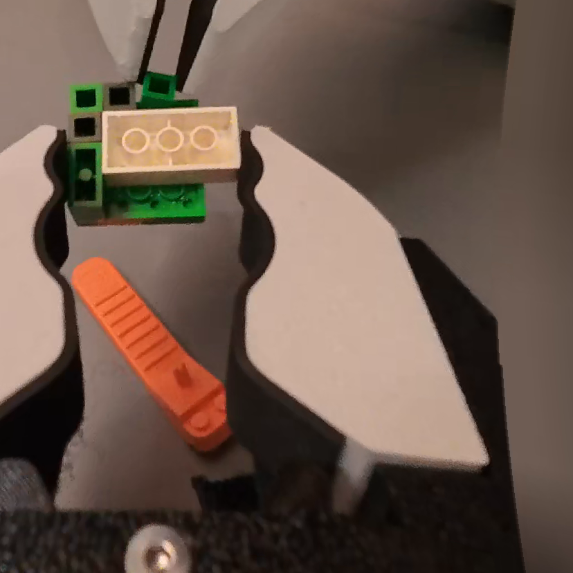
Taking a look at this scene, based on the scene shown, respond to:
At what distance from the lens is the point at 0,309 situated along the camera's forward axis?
0.074 m

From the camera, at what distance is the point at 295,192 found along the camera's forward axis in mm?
106

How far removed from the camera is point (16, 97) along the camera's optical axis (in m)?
0.230

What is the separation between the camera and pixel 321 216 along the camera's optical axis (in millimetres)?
101

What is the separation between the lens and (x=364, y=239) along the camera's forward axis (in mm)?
99

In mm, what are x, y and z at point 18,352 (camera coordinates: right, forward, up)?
(-35, 70, -9)

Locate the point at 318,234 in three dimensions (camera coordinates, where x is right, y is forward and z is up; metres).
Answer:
(0.005, 0.097, 0.010)

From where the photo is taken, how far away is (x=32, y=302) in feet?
0.249

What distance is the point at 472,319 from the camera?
3.52 inches

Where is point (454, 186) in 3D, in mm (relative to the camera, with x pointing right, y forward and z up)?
(65, 244, 44)

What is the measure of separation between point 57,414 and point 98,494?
94mm

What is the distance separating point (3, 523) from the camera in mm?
53

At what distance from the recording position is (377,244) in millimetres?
98
